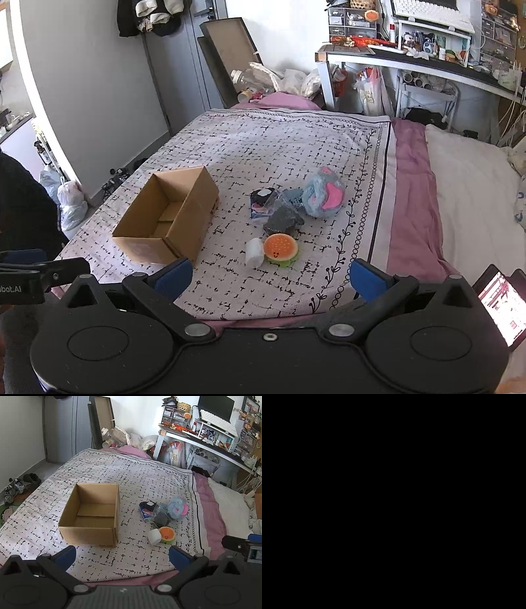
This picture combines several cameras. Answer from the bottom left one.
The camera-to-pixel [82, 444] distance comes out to 144.6 centimeters.
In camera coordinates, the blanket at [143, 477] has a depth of 72.9 centimeters.
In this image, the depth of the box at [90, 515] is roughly 47.7 centimeters.
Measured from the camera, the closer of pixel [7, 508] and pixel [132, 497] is pixel [132, 497].
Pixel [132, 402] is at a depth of 109.3 centimeters.
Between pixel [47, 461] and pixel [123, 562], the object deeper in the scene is pixel [47, 461].
